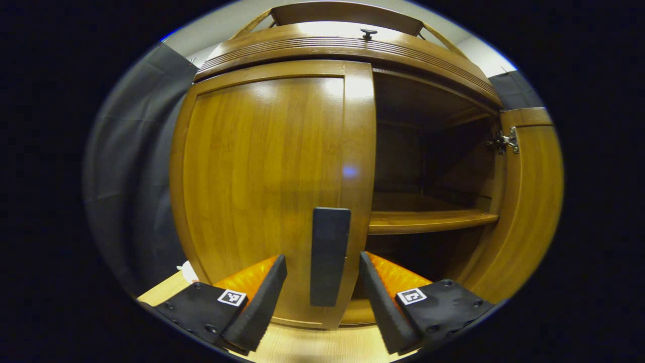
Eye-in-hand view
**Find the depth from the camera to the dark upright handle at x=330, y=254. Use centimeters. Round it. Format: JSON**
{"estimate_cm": 12}

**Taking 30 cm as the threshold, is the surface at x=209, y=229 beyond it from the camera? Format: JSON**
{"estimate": false}

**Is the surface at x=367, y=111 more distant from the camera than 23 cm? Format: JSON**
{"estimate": false}

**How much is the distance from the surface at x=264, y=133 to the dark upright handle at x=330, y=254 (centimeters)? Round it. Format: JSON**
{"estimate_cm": 12}

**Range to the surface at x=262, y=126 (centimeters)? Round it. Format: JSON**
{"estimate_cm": 12}

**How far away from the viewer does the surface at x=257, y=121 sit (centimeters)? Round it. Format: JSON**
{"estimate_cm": 12}

